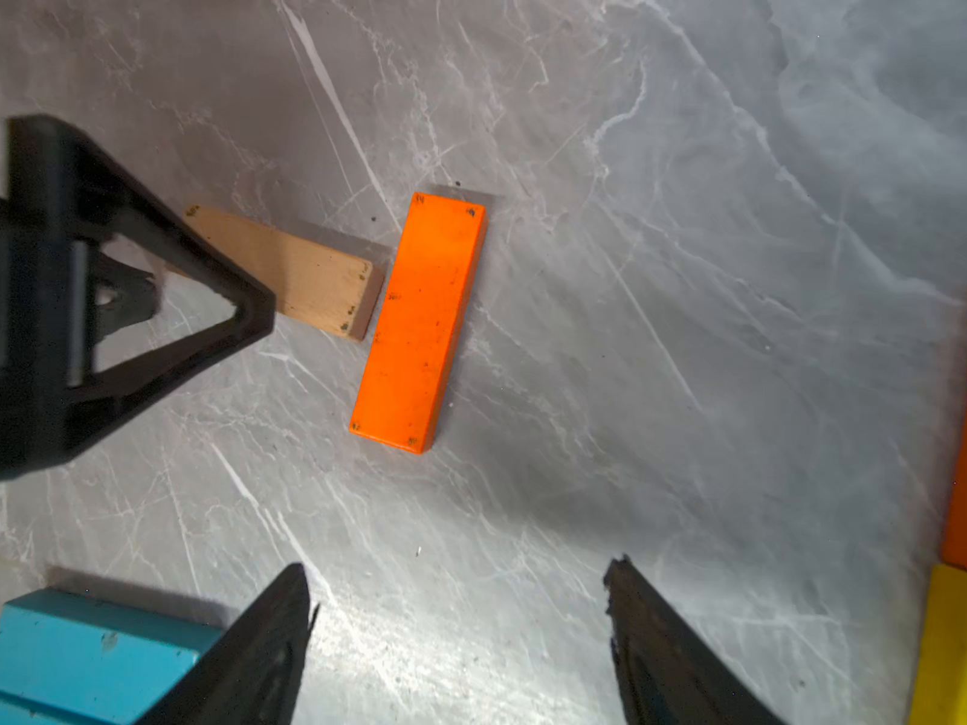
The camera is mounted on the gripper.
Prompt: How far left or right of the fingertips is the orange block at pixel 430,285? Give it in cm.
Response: Left: 1.2 cm

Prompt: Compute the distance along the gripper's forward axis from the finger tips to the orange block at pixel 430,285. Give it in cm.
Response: About 8.4 cm

